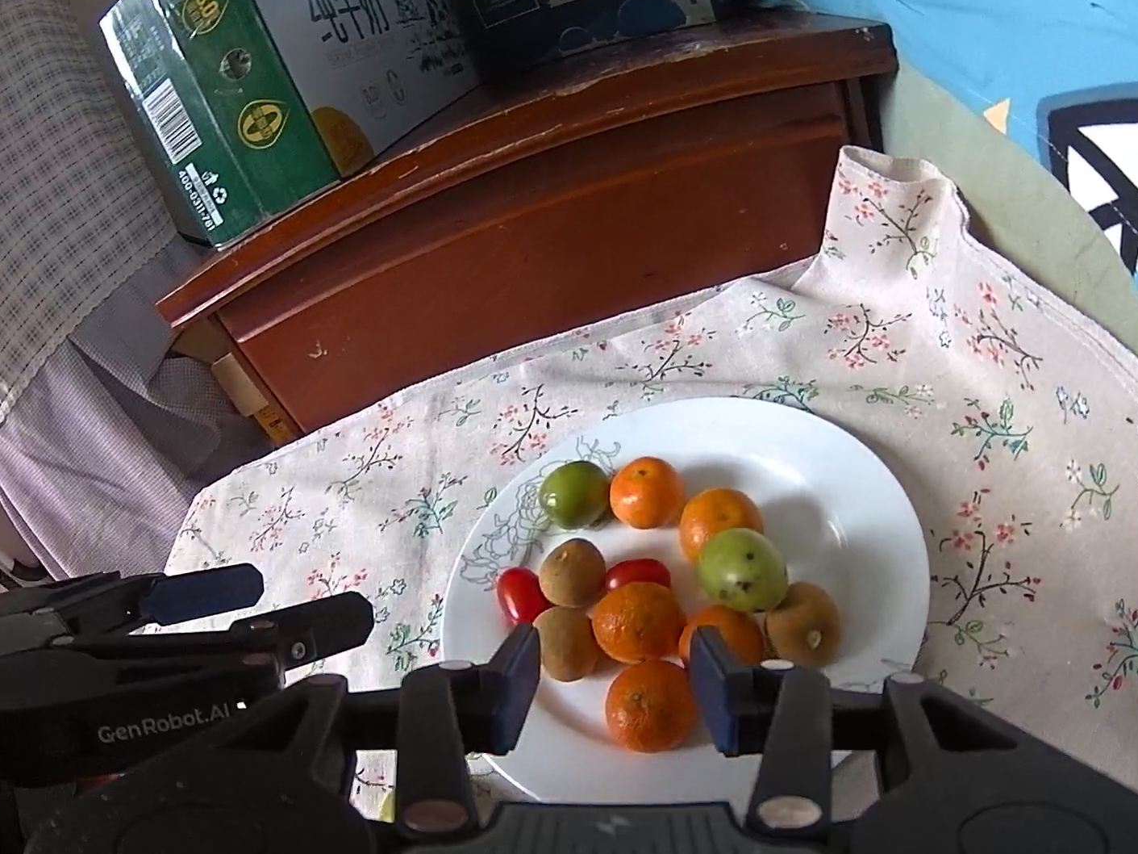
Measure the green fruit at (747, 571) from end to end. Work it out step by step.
Real size ≈ 3.3 cm
Endpoints: (700, 552), (787, 587)
Size in pixels = √((787 − 700)² + (587 − 552)²) = 94 px
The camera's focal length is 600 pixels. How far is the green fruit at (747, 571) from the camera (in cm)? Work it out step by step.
Depth = focal length × real size ÷ size in pixels = 600 × 3.3 ÷ 94 = 21.1 cm
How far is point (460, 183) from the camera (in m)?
0.300
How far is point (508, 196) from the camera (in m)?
0.310
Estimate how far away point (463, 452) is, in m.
0.355
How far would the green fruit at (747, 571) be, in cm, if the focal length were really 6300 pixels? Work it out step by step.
Depth = focal length × real size ÷ size in pixels = 6300 × 3.3 ÷ 94 = 221.2 cm
